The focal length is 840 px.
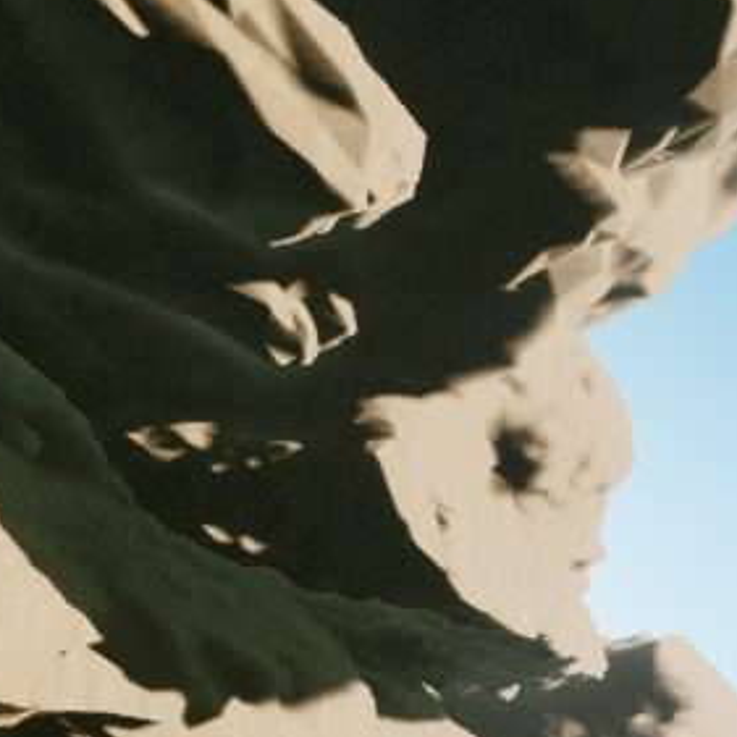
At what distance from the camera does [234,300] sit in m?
17.8

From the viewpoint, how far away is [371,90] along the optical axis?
14611mm

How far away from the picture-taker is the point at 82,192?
16148 millimetres

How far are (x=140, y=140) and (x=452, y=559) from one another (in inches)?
425

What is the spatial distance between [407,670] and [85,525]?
2089 cm

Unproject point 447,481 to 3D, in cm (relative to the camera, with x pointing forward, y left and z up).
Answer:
(2114, -202, -297)

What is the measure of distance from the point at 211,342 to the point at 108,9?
939 cm

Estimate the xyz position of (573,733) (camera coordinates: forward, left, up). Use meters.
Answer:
(72.23, -19.07, -33.75)

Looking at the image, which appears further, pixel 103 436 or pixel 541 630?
pixel 541 630

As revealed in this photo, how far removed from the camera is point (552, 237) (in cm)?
1939

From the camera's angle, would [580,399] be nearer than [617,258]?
Yes

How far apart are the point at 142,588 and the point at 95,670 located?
3.60m

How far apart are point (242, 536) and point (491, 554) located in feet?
23.1

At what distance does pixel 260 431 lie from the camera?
20630mm

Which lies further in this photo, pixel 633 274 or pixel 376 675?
pixel 376 675

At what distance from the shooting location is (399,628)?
112ft

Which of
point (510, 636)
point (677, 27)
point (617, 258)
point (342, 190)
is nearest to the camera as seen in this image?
point (342, 190)

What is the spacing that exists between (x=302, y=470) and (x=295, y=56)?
29.7 feet

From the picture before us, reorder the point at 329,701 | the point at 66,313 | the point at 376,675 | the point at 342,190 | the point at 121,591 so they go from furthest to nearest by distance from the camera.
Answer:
the point at 376,675 → the point at 329,701 → the point at 66,313 → the point at 121,591 → the point at 342,190

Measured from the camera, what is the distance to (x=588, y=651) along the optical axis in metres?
31.1

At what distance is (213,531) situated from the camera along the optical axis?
1790 centimetres

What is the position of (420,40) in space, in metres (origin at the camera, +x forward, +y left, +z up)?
(17.26, -1.01, 5.83)

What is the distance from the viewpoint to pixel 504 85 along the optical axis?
57.8ft
